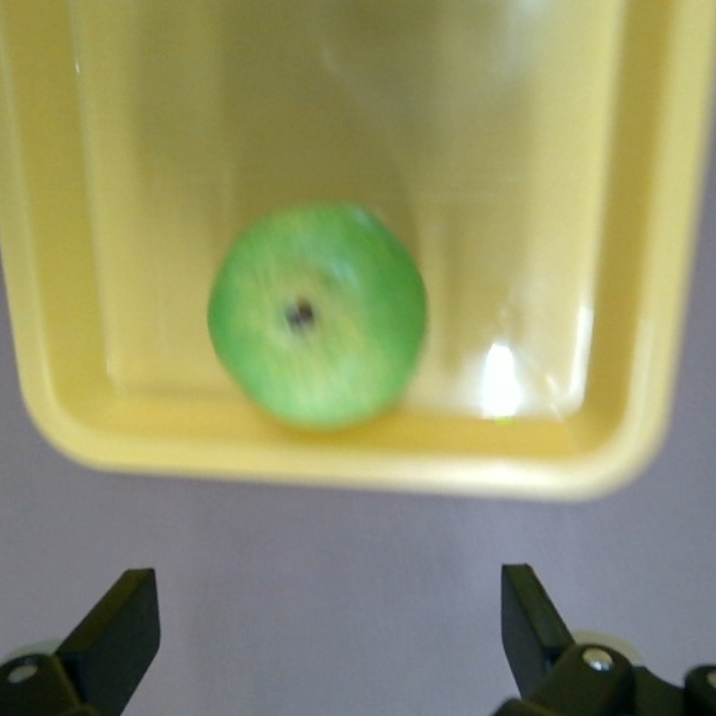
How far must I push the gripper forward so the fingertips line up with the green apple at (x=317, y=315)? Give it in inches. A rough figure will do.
1 in.

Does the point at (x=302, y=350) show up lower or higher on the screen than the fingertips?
Higher.

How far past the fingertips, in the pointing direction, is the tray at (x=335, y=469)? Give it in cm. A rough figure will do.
8 cm.

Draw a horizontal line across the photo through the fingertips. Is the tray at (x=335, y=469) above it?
Yes.

